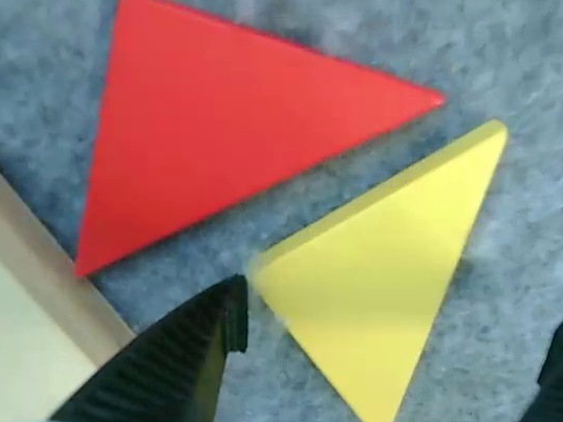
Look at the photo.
### From the yellow triangle at (386, 274), how far is the red triangle at (214, 123), in centimetres? A rough figure will do. Answer in JSON.
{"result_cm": 5}

### what's the real distance point (233, 417) to point (83, 61)
Give it in centimetres. A rough figure will do. Answer in JSON.
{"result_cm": 11}

### Depth of the red triangle at (214, 123) from the viewer, in centimetres? A rough figure will do. Answer in JSON.
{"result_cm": 10}

### Say the depth of the yellow triangle at (386, 274). Give it in centimetres. A rough figure will do. Answer in JSON.
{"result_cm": 11}

### Tell me the distance between the camera and point (555, 173). Give it in centimetres. A rough figure will do. Answer in JSON.
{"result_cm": 11}

### What is the depth value of point (391, 290), in centimetres? A rough figure will do. Answer in JSON.
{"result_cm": 11}

### Find the depth of point (195, 353). Give it in centimetres. A rough figure will do. Answer in JSON.
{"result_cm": 10}

### What's the z-distance of point (83, 61) from the camera, in centimetres? A rough figure will do. Answer in JSON.
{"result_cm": 10}

